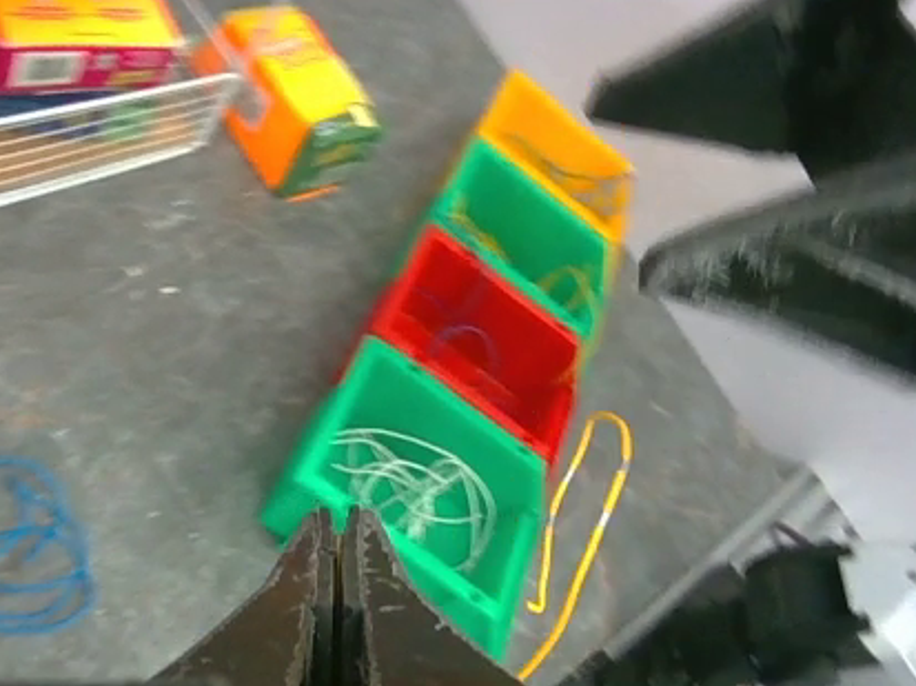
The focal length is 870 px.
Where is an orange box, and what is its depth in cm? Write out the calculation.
Location: (304, 123)
Opposite edges: (233, 14), (340, 177)
Span in pixels = √((340 - 233)² + (177 - 14)²) = 195 px
Real span ≈ 13.7 cm
Depth = focal length · real span / span in pixels = 870 · 13.7 / 195 = 61.1 cm
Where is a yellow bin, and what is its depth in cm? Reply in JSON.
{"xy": [555, 149], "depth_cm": 77.6}
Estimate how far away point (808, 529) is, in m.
0.813
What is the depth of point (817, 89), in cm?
26.7
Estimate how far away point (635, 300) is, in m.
0.837
